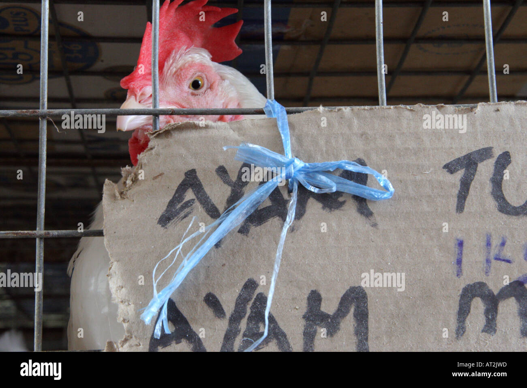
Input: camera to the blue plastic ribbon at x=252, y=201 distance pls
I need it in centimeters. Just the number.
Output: 45.2
